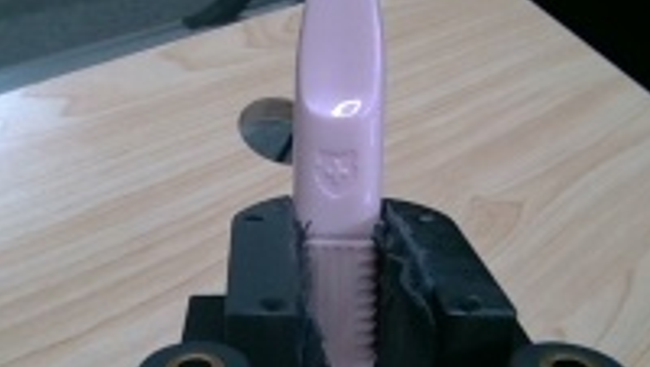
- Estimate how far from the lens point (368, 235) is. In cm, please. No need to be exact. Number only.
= 10
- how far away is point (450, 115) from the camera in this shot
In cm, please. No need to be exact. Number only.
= 43
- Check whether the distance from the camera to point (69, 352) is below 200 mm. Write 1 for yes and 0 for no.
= 0
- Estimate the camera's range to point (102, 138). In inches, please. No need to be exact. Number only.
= 13
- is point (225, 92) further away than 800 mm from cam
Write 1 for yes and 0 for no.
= 0
